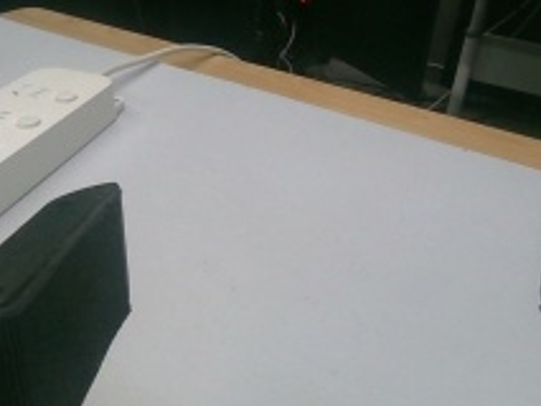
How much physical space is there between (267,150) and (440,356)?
0.20 m

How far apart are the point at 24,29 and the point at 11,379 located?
617 millimetres

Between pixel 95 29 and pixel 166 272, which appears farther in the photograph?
pixel 95 29

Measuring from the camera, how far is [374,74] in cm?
215.7

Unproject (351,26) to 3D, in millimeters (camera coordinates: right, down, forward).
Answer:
(317, -690, 2123)

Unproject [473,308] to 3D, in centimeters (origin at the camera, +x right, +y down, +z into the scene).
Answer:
(10.4, 5.4, 28.5)

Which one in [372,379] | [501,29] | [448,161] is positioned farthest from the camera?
[501,29]

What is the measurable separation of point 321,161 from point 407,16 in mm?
1752

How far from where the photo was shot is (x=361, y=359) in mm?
254

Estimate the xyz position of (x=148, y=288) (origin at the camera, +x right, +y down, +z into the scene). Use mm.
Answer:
(-62, 43, 283)

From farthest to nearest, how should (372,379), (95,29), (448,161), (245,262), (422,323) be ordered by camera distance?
(95,29) → (448,161) → (245,262) → (422,323) → (372,379)

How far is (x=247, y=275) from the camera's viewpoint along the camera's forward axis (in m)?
0.30

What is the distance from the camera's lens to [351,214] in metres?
0.35

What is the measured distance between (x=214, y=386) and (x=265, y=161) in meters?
0.19

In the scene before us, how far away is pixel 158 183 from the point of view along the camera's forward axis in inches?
14.24

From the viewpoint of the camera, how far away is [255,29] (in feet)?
5.67

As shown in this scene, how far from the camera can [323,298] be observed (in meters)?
0.28

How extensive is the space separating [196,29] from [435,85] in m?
0.92

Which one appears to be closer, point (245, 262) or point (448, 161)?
point (245, 262)

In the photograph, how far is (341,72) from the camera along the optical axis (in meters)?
2.23

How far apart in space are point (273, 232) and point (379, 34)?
1902 millimetres

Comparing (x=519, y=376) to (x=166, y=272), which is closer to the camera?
(x=519, y=376)

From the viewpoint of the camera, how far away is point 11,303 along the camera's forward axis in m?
0.06
